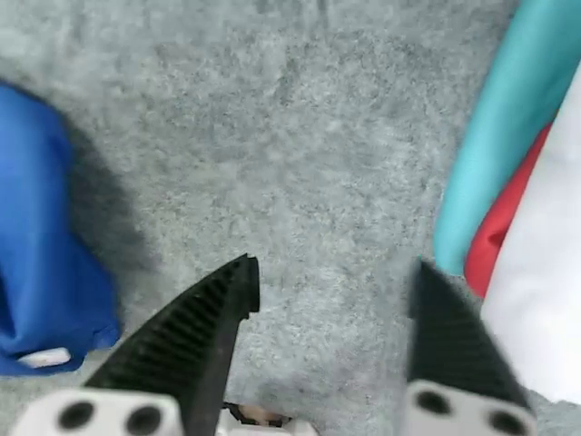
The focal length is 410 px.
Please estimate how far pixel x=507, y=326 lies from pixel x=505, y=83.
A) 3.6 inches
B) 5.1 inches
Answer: A)
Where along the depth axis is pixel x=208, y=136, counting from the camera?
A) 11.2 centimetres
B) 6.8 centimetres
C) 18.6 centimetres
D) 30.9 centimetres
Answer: C)
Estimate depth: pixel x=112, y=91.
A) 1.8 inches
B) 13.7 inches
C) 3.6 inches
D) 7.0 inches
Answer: D)
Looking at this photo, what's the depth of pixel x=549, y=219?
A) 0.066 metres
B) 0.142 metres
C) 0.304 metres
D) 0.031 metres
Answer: B)
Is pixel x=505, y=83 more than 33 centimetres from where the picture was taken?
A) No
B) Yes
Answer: A)
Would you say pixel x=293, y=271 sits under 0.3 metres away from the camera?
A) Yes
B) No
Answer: A)
